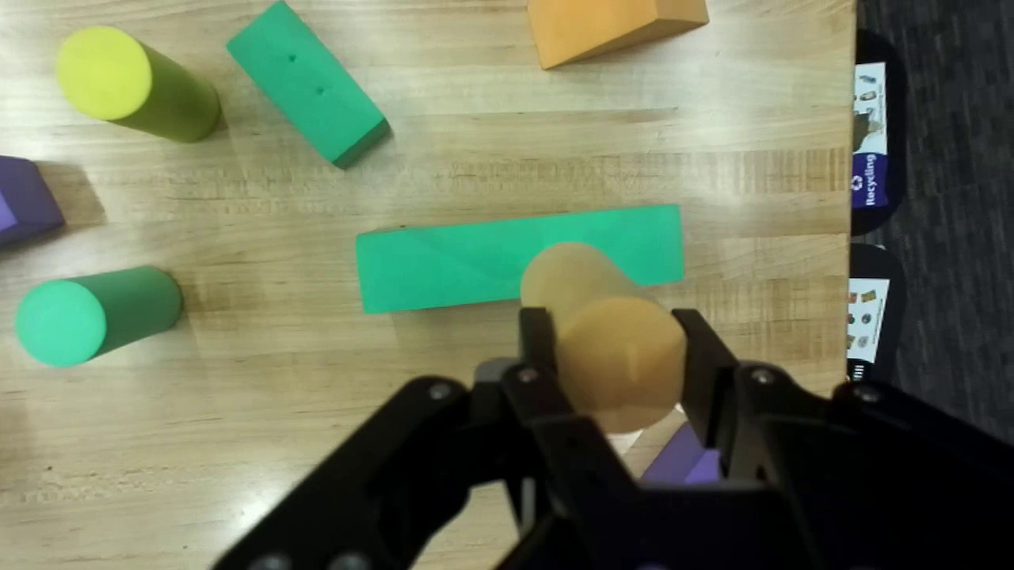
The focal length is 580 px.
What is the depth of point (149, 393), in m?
0.332
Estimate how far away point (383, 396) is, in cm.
34.5
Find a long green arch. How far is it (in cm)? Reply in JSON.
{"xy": [444, 270], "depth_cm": 26.4}
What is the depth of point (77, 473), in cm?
33.2
